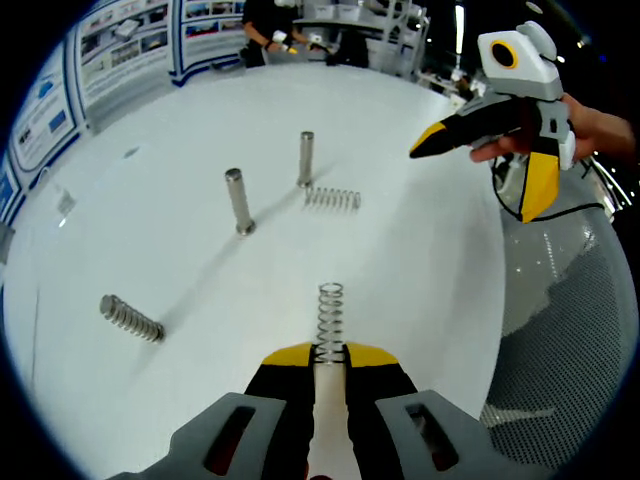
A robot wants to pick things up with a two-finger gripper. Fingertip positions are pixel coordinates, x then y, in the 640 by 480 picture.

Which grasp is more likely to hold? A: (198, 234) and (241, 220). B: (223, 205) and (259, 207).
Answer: B

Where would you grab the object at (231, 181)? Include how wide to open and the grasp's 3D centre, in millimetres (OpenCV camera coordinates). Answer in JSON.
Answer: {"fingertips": [[211, 213], [268, 196]], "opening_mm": 46, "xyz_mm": [-62, -30, 148]}

